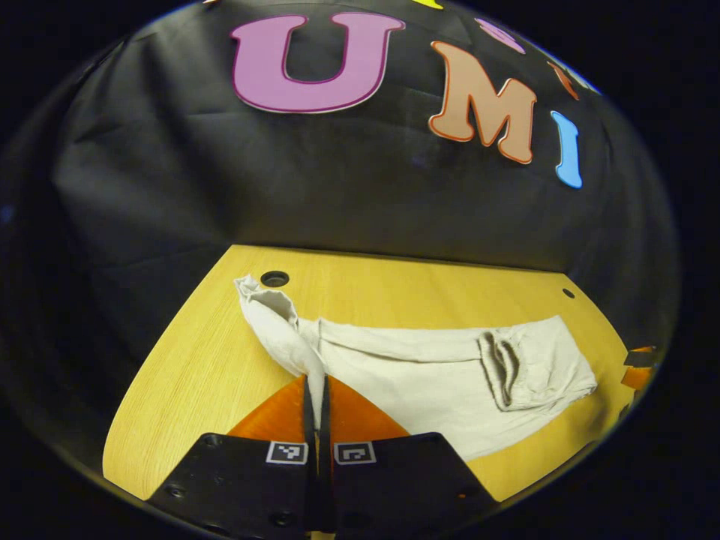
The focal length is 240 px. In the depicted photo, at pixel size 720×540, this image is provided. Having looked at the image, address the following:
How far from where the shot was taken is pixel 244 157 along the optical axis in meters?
0.35

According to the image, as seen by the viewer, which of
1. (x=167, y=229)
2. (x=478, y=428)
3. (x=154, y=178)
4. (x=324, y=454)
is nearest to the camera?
(x=324, y=454)

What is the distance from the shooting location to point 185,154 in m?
0.30

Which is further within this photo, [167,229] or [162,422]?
[167,229]

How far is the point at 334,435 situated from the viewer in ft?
0.25

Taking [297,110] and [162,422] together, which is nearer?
[162,422]

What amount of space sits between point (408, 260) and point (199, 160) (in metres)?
0.51

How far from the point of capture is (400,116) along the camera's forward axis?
347 millimetres

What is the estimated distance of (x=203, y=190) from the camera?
36.6cm

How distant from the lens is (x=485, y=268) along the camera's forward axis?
600 mm

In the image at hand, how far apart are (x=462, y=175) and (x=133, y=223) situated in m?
0.71

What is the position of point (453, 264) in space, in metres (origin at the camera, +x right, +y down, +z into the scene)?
(0.242, -0.017, 0.587)

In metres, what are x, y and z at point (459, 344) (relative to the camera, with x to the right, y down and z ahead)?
(0.148, 0.120, 0.312)

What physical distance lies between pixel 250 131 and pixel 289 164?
0.10 meters

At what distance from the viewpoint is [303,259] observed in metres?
0.50

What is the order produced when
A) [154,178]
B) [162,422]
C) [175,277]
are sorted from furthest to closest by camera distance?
[175,277], [154,178], [162,422]

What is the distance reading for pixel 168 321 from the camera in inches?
19.55

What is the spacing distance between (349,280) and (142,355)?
2.268 feet

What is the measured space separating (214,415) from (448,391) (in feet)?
0.89

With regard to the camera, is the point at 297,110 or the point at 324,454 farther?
the point at 297,110

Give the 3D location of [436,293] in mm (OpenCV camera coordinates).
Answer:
(151, 51, 454)

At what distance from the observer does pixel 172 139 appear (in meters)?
0.27

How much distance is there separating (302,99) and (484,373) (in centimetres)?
54.9
